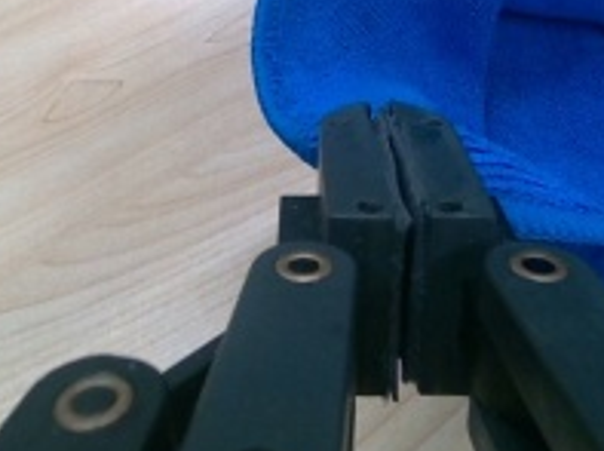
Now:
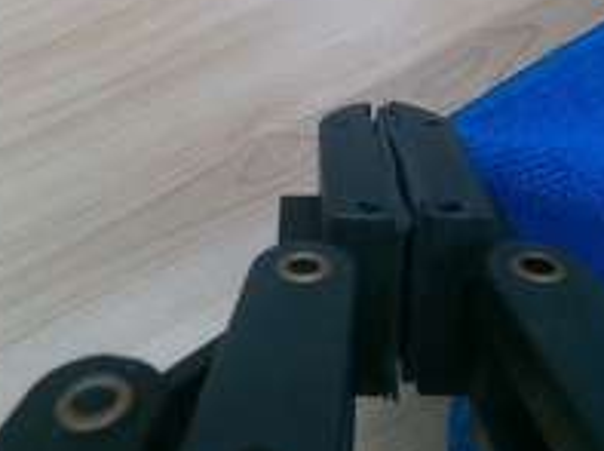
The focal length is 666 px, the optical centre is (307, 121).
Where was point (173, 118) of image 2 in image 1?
out of view
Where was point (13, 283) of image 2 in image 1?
out of view
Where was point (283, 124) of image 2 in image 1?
[87, 73]
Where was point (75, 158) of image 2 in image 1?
out of view
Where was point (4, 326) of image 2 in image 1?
out of view
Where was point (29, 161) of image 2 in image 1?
out of view
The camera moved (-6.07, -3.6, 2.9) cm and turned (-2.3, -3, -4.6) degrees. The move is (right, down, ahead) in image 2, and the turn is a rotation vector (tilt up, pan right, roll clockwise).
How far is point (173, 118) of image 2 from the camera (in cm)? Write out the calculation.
Same point in image 1: out of view, so can't triangulate
Estimated depth ≈ 22.9 cm
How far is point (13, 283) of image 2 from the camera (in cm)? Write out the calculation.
Same point in image 1: out of view, so can't triangulate
Estimated depth ≈ 19.5 cm
